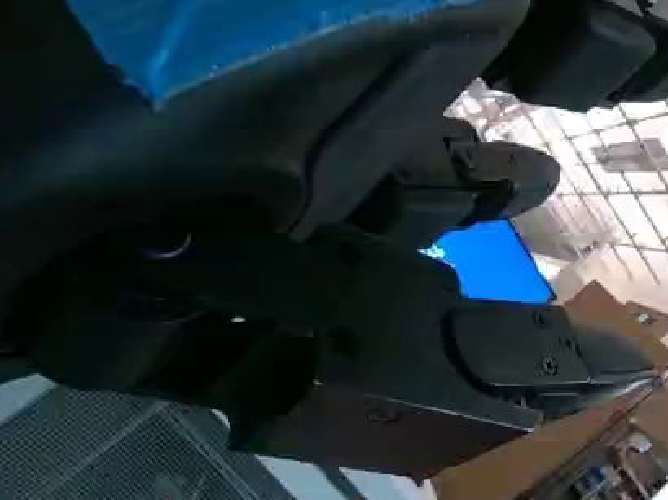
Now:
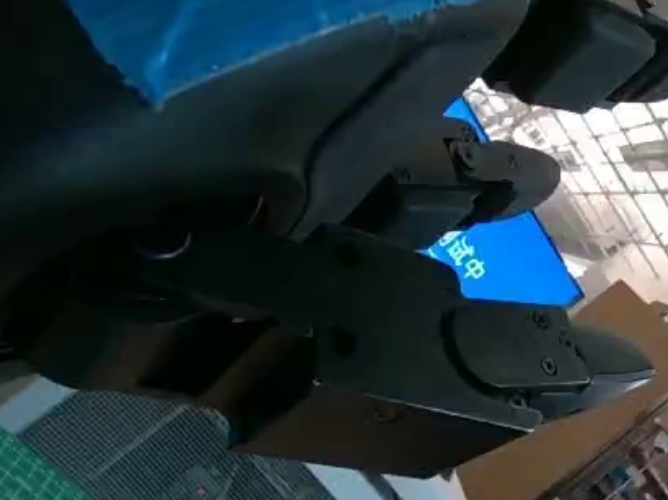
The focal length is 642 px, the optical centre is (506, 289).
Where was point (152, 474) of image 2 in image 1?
[114, 486]
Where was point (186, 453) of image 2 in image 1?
[150, 463]
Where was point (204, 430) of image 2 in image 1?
[172, 437]
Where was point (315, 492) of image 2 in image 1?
out of view
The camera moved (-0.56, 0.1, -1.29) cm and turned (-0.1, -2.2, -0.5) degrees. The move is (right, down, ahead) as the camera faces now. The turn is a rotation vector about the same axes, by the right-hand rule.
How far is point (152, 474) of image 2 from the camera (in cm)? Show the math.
In image 1: (114, 486)
Lens distortion: small
With the camera's turn undone = (114, 486) rotated by (0.1, 2.2, 0.5) degrees = (146, 477)
Parallax in x = 146 − 152 = -6 px, too small to triangulate
Depth ≈ 114.5 cm
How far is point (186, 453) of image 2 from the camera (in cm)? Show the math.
In image 1: (150, 463)
Lens distortion: small
With the camera's turn undone = (150, 463) rotated by (0.1, 2.2, 0.5) degrees = (180, 455)
Parallax in x = 180 − 186 = -6 px, too small to triangulate
Depth ≈ 115.6 cm
